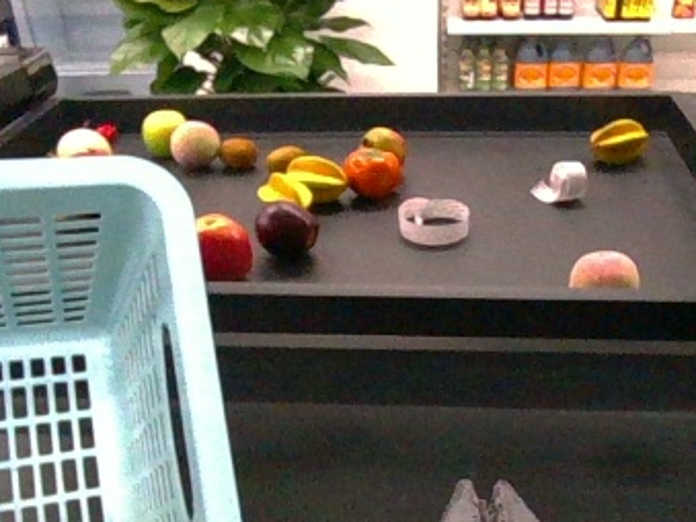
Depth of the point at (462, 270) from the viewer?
around 1.08 m
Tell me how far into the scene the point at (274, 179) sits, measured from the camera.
around 1.27 m
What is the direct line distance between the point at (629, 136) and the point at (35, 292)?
around 1.08 m
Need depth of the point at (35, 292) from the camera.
around 0.53 m
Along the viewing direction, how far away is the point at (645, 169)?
around 1.34 m
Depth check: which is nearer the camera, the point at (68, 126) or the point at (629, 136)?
the point at (629, 136)
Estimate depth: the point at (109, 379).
around 0.59 m
